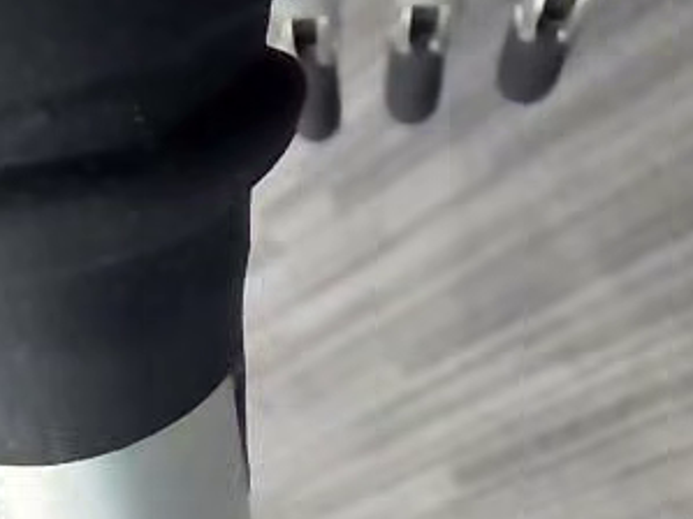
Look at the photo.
**Tell me by how much the spot at pixel (608, 364) is farther from the camera than the spot at pixel (89, 446).**
Roughly 55.5 centimetres

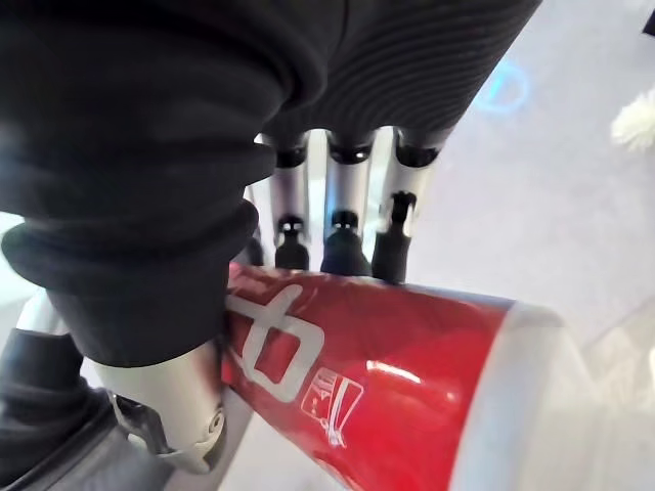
**Tell me by how much the spot at pixel (112, 411) is farther from the camera than the spot at pixel (98, 309).**
Roughly 7.9 centimetres

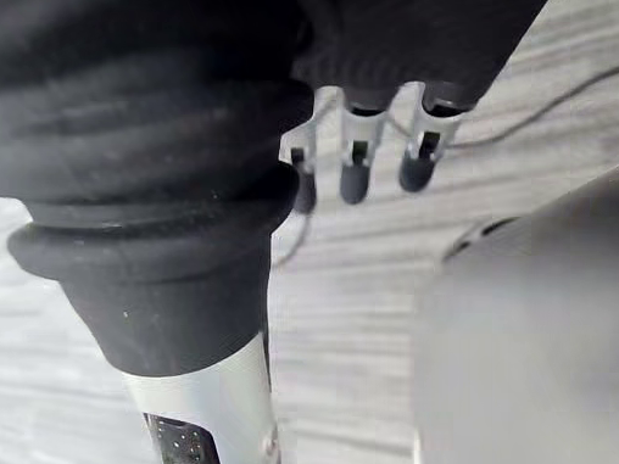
**Tell me by how much the spot at pixel (606, 27) is farther from the camera than the spot at pixel (395, 48).**
Roughly 43.8 centimetres

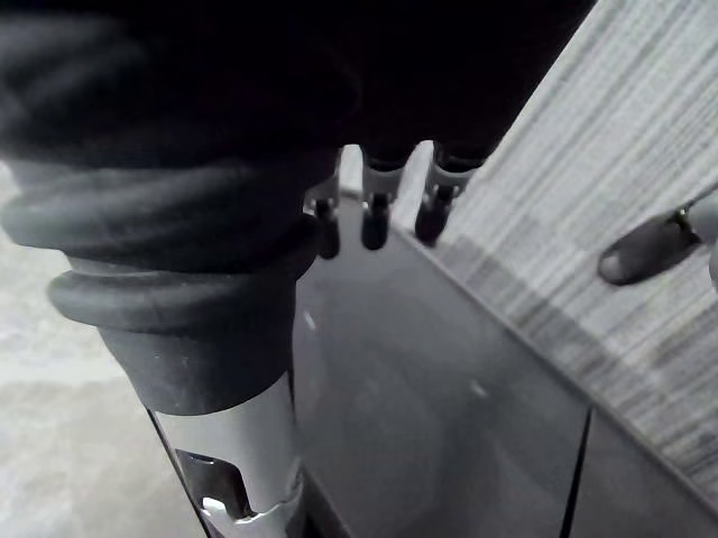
**Tell me by how much the spot at pixel (494, 184) is farther from the camera than the spot at pixel (698, 284).**
Roughly 14.8 centimetres

